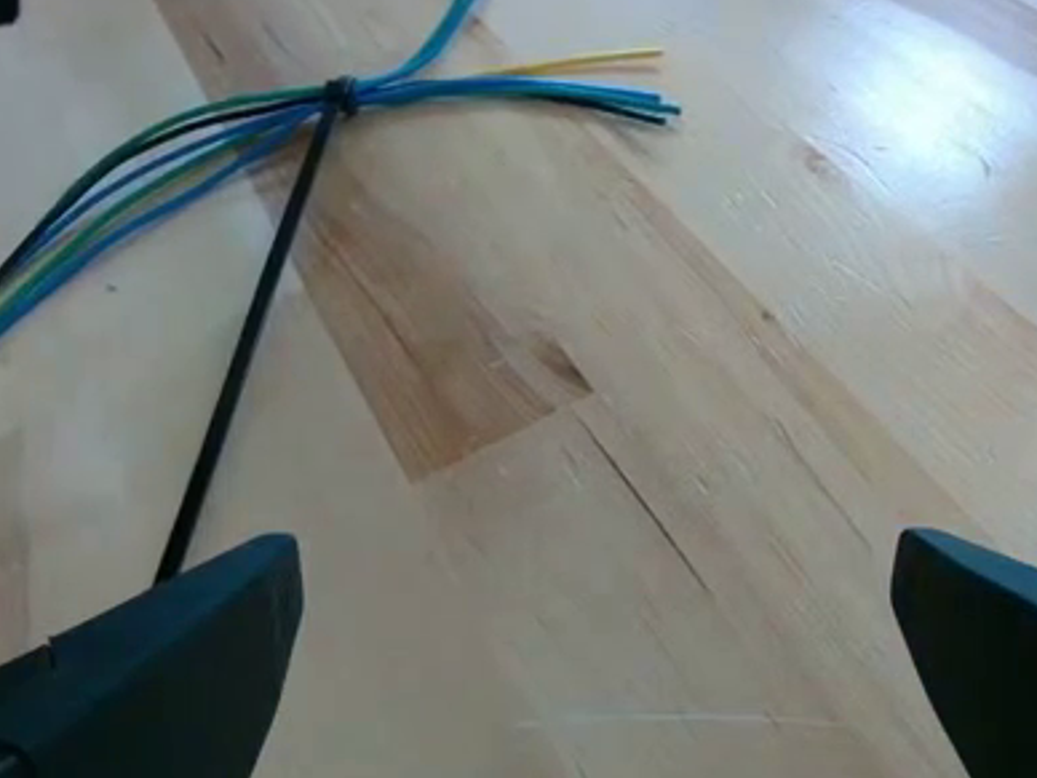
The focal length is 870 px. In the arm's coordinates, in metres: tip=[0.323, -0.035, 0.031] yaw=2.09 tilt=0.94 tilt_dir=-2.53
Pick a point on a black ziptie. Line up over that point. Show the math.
Black ziptie: at (241, 354)
Where the gripper would land: (647, 708)
Offset right in the picture: about -0.094 m
Offset up in the picture: about 0.088 m
Picture right, in the arm's axes = (cos(yaw), sin(yaw)) = (cos(2.09), sin(2.09)) = (-0.496, 0.868)
Picture up, in the arm's axes = (-sin(yaw), cos(yaw)) = (-0.868, -0.496)
Move = offset right * picture right + offset up * picture up = -0.094 * (-0.496, 0.868) + 0.088 * (-0.868, -0.496) = (-0.030, -0.125) m
New position = tip + move = (0.323, -0.035) + (-0.030, -0.125) = (0.293, -0.160) m
Length of the move = sqrt((-0.030)^2 + (-0.125)^2) = 0.129 m
Already lined up (within 0.02 m)? 0.129 >= 0.02, so no
